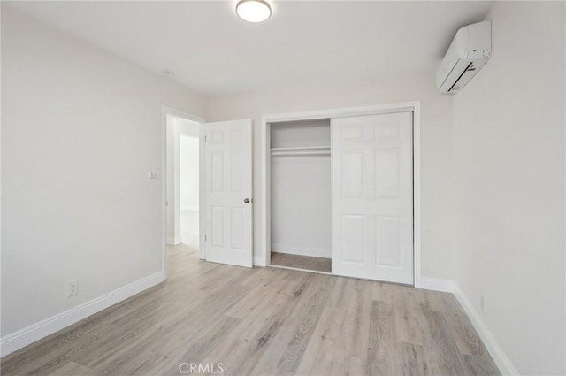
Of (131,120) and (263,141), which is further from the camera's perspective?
(263,141)

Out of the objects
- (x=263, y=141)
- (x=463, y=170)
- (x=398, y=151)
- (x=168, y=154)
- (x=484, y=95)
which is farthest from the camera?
(x=168, y=154)

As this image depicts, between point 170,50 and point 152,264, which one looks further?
point 152,264

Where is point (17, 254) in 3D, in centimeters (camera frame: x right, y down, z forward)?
(-200, 50, 189)

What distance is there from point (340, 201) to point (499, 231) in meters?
1.72

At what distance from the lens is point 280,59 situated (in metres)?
2.71

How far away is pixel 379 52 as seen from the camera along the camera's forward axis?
254cm

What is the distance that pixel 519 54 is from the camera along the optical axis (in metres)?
1.51

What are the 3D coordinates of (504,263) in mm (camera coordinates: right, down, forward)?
(1473, 500, 1677)

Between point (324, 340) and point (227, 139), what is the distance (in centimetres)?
284

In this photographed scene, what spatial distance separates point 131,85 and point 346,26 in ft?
7.55

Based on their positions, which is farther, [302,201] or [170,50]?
[302,201]

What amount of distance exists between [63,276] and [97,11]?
7.18ft

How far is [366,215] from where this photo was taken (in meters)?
3.20

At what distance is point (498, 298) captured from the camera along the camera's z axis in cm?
177

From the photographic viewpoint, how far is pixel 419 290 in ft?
9.46

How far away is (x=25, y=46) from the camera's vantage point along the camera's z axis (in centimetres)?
193

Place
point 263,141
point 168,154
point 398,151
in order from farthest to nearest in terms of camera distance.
point 168,154 → point 263,141 → point 398,151

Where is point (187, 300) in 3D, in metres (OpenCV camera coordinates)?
(-1.01, 1.19, 2.66)

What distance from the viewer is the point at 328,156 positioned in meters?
4.04

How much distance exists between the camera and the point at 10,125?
1.85m

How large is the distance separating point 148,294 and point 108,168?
4.70ft

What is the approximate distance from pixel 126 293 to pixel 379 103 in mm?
3602
